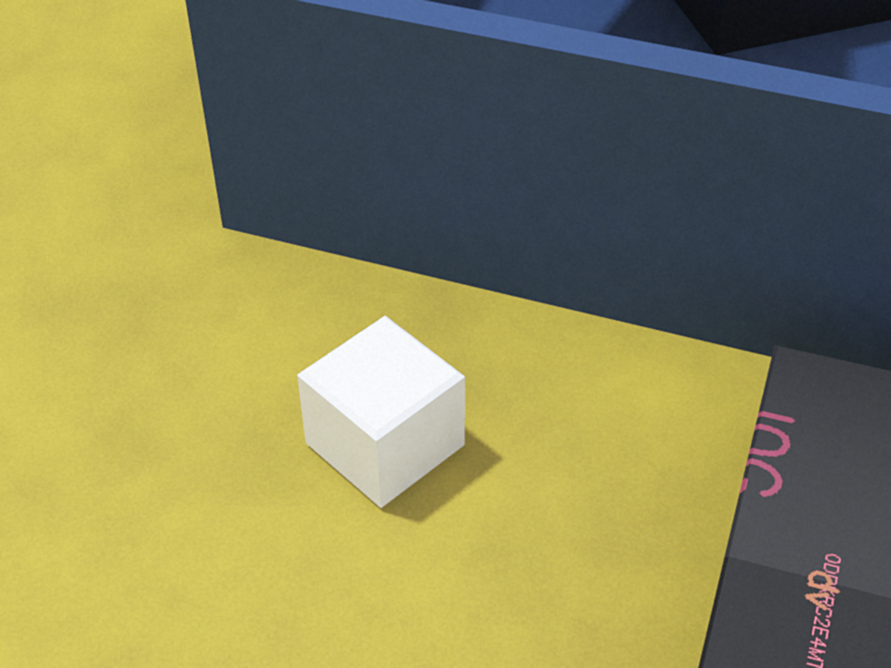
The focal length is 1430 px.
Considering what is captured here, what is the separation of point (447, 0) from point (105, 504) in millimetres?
204

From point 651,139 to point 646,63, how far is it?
0.02m

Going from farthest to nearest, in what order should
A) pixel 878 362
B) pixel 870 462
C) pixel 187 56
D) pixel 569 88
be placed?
1. pixel 187 56
2. pixel 878 362
3. pixel 569 88
4. pixel 870 462

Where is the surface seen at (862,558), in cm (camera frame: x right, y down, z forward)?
(7.7, 4.2, 26.6)

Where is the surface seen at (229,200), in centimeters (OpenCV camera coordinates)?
(-5.5, -3.4, 36.5)

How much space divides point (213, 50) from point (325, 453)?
0.319 ft

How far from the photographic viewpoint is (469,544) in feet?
1.00

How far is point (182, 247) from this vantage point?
369 mm

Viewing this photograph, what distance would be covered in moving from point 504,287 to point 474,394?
3.4cm

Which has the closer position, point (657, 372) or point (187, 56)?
point (657, 372)

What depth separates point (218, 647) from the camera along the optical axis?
0.942 feet

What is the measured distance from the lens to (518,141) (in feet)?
1.05

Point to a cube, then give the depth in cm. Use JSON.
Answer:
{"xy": [382, 410], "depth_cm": 29.7}

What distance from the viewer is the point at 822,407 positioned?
29.1 cm

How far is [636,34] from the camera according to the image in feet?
1.40

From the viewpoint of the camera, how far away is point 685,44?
0.42 meters

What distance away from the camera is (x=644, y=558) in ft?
0.99

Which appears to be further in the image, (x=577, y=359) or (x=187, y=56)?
(x=187, y=56)
